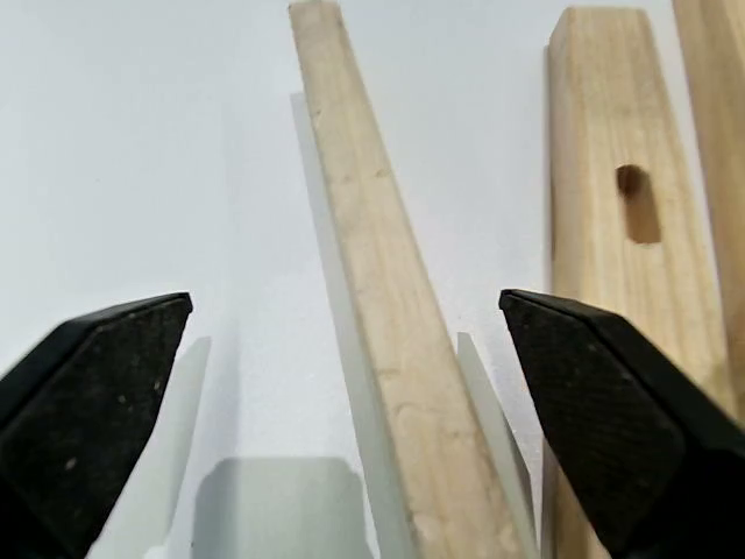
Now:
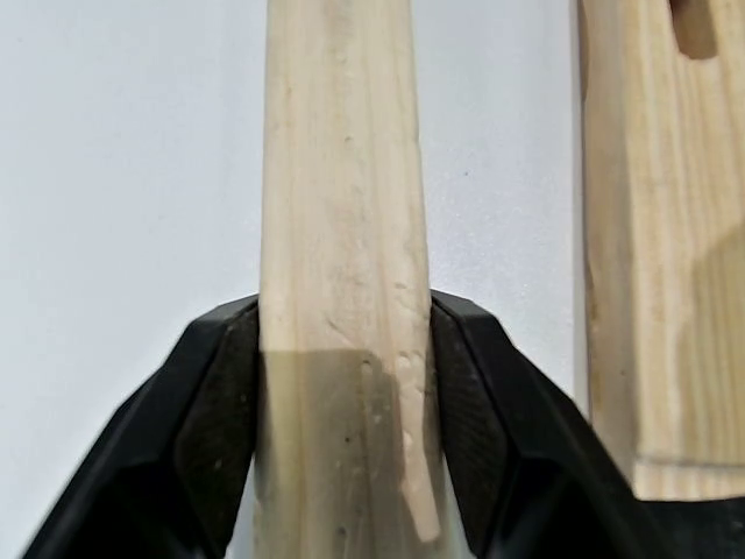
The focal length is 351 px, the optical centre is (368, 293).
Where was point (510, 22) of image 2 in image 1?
[490, 195]
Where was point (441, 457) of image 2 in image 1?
out of view
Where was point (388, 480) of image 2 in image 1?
out of view
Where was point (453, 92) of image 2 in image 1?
[443, 248]
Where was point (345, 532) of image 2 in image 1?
out of view
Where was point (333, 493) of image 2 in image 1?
out of view
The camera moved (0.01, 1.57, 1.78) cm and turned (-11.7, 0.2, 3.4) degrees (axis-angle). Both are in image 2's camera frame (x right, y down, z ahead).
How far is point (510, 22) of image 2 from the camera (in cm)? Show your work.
In image 1: (490, 195)
Lens distortion: small
With the camera's turn undone = (490, 195) rotated by (11.7, -0.2, -3.4) degrees = (490, 104)
Parallax in y = 104 - 22 = 82 px
Pixels from centre = 104 - 293 = -189 px
Depth = (focal length * move down - pixels from centre * move ahead) / parallax = (351 * 1.57 - (-189) * 1.78) / 82 = (551.07 - (-336.42)) / 82 = 887.49 / 82 = 10.8 cm
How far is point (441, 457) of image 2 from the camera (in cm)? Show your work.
In image 1: out of view, so can't triangulate
Estimated depth: about 7.5 cm
